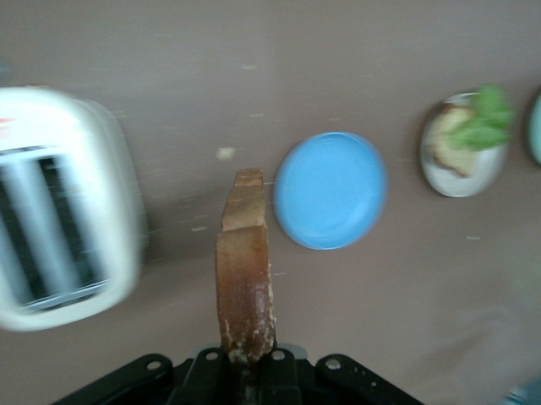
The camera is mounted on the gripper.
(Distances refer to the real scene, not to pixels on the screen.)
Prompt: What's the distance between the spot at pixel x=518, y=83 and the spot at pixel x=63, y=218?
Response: 84.3 centimetres

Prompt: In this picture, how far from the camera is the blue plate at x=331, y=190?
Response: 56.8 centimetres

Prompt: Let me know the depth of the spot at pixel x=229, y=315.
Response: 11.8 centimetres

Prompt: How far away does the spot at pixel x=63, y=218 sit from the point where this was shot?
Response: 31.4 centimetres

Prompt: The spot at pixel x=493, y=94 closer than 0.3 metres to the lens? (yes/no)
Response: no

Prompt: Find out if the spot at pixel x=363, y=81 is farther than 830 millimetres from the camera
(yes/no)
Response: no

